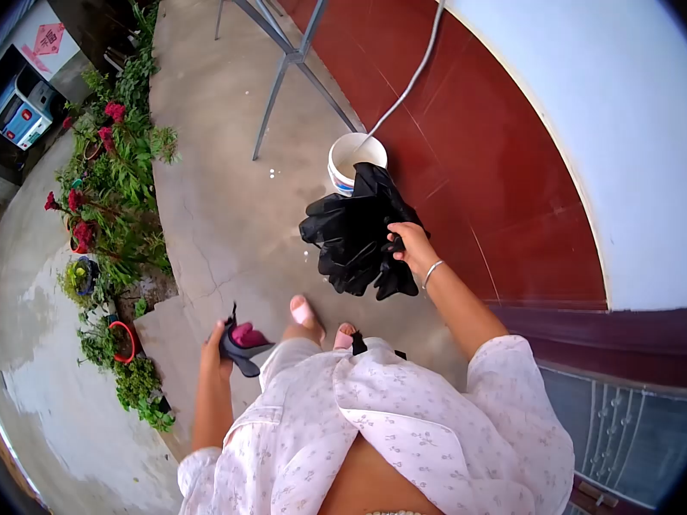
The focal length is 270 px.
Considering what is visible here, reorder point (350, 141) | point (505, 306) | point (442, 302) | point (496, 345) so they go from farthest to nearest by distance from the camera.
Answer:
1. point (350, 141)
2. point (505, 306)
3. point (442, 302)
4. point (496, 345)

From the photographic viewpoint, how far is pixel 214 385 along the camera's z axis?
1.333ft

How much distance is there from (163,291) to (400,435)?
2.457 metres

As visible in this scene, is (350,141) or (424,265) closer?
(424,265)

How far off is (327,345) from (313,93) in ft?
5.001

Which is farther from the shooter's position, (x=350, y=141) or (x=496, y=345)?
(x=350, y=141)

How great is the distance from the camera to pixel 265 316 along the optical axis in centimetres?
130.9

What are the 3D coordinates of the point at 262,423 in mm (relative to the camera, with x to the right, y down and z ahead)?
(-81, 167, 220)

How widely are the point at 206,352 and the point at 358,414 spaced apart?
0.376m

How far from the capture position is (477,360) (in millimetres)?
342

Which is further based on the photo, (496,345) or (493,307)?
(493,307)

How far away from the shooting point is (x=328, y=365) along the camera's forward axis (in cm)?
36.2

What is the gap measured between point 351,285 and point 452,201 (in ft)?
1.839

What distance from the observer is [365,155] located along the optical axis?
49.20 inches

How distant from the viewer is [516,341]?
1.068 ft

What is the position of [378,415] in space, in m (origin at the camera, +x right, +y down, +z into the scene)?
(0.031, 0.139, 0.201)

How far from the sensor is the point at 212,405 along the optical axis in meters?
0.376

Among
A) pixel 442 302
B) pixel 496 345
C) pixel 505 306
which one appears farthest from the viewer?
pixel 505 306

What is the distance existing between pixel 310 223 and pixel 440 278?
470 mm

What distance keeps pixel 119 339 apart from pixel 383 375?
2.111 meters

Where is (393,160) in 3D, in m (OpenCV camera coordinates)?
(0.275, -0.529, 1.360)

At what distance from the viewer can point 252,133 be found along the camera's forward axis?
1438 millimetres

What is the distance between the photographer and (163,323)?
53.49 inches
